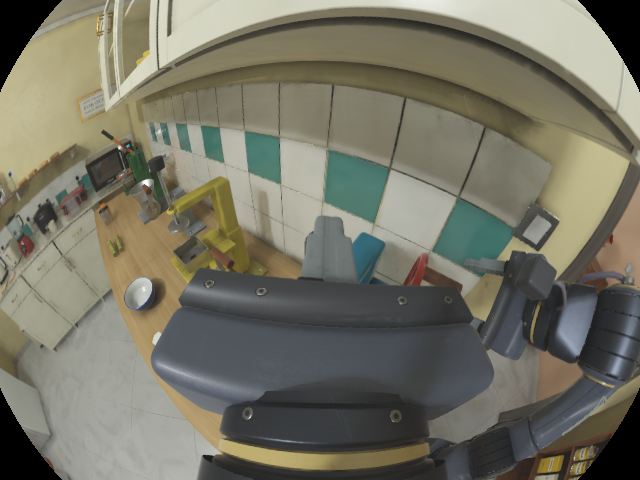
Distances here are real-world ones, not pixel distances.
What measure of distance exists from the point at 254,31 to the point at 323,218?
17.7cm

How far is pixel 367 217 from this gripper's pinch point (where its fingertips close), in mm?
365

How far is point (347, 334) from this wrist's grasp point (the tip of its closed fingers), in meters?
0.112

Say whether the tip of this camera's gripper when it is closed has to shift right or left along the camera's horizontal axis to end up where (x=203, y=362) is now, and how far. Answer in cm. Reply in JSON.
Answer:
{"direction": "left", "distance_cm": 3.7}

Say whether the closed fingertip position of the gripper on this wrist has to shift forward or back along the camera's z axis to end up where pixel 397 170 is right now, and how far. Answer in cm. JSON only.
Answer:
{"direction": "forward", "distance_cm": 23.8}

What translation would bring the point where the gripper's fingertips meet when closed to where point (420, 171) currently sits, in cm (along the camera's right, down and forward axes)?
(19.0, -12.4, 20.5)

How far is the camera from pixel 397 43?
10.8cm

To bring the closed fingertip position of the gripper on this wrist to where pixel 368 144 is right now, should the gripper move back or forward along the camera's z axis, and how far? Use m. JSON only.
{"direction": "forward", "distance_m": 0.236}

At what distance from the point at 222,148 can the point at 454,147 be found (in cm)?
73.5

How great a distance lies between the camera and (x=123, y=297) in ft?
1.901

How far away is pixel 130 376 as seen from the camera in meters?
0.914

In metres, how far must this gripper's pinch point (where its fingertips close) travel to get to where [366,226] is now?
0.380

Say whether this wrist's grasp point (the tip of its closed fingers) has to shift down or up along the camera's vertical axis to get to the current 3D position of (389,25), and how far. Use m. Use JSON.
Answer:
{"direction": "up", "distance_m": 0.115}

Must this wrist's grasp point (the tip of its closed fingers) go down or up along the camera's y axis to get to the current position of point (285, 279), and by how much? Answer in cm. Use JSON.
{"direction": "down", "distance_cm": 2.4}

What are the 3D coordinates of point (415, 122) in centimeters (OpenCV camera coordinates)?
(17.4, -21.4, 31.9)

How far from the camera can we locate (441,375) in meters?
0.044

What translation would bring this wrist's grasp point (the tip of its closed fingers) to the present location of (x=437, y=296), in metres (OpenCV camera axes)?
(0.040, 0.032, -0.091)

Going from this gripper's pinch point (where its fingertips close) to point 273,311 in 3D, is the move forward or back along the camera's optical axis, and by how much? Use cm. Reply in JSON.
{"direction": "back", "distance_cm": 10.0}

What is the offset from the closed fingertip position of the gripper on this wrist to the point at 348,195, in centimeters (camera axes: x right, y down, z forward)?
(6.3, -9.8, 34.1)

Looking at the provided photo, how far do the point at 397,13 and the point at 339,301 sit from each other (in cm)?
13.8
